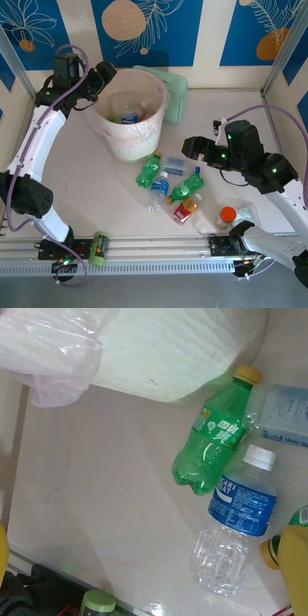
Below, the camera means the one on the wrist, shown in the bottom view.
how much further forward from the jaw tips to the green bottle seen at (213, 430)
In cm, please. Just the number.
25.0
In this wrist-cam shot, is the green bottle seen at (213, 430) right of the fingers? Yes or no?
yes
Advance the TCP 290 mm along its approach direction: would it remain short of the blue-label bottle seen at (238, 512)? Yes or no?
no
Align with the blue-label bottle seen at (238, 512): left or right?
right
